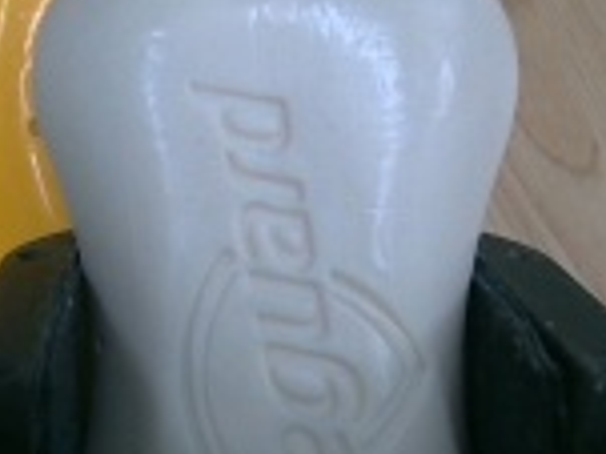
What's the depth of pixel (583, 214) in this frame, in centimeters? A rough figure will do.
21
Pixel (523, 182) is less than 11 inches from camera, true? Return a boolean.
true
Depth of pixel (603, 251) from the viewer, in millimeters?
209
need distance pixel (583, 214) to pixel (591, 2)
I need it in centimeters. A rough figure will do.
5
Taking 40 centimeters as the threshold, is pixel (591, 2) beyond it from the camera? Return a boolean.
false
